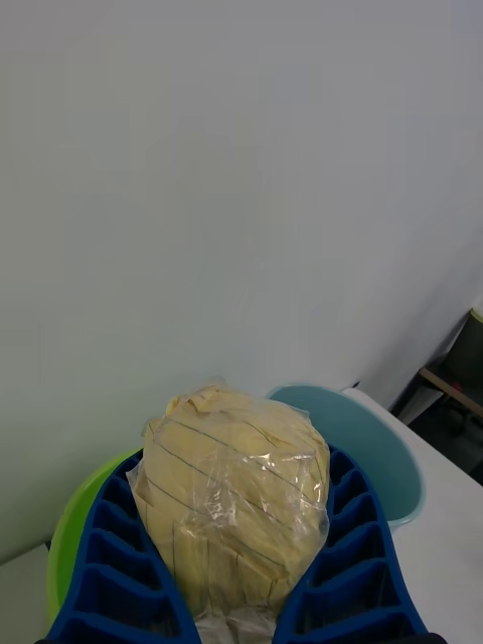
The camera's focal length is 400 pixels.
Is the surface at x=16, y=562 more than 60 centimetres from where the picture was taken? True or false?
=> False.
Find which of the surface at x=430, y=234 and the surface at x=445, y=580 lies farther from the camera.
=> The surface at x=430, y=234.
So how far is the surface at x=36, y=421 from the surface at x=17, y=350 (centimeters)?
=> 7.7 centimetres.
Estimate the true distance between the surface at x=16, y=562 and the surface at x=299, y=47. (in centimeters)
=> 52.8 centimetres.
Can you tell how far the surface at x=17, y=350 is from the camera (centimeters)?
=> 27.0 centimetres.
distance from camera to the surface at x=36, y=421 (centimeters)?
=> 31.7 centimetres.
